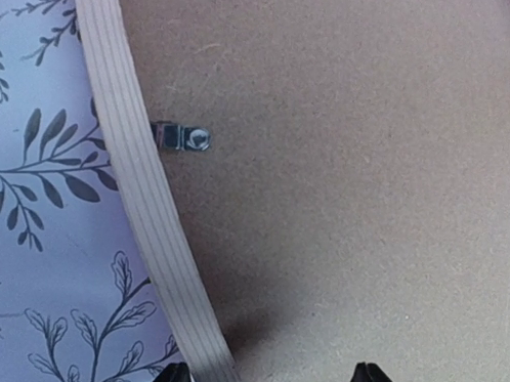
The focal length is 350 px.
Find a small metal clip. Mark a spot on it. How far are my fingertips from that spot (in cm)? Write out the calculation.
Where the fingertips would meet: pixel (272, 380), depth ≈ 9.4 cm
Small metal clip: pixel (170, 136), depth ≈ 11.0 cm
Forward = object depth - fingertip depth = 11.0 - 9.4 = 1.6 cm
Right of the fingertips ≈ -3.3 cm
Down from the fingertips ≈ -7.4 cm
Straight-line distance = √(forward² + right² + down²) = √(1.6² + (-3.3)² + (-7.4)²) = 8.3 cm
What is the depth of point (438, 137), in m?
0.158
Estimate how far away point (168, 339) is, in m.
0.114
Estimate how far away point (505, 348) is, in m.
0.177
